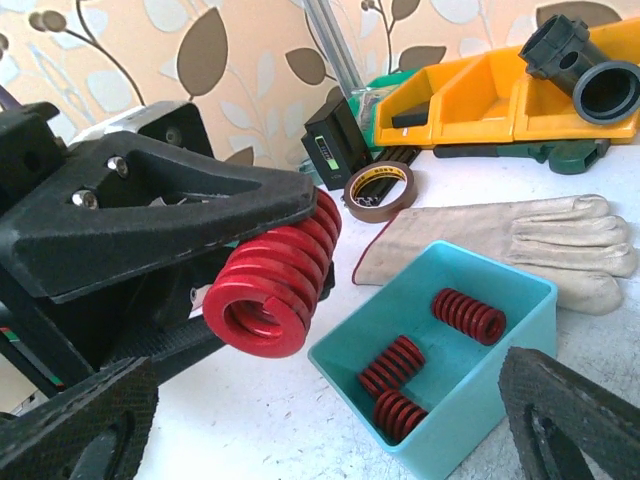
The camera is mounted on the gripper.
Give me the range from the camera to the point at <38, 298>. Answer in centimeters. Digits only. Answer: 10.7
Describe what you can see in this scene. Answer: A black gripper holds a thick red coil over a white table, next to a light blue tray with more dark red coils in it. Behind them are a pale work glove, a roll of brown tape, orange bins and some dark plastic parts. The wall at the back has a leaf pattern.
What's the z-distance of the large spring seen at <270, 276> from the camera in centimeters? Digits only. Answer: 10.1
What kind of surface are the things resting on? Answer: A white, worn-looking tabletop
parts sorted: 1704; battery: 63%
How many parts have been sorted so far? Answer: So far, 1704 parts have been sorted.
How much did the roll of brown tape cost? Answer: I can't tell what the tape cost from a photo.
